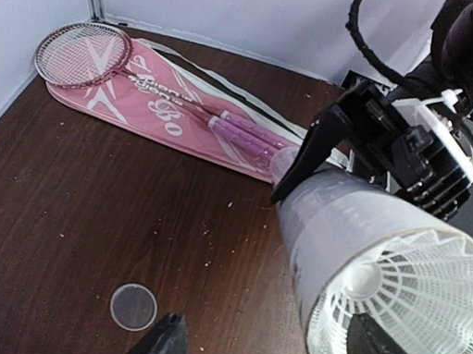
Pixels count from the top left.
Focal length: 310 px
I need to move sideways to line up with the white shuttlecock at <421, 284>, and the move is 6.1 cm to the right.
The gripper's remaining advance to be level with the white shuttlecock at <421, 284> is 1.7 cm.
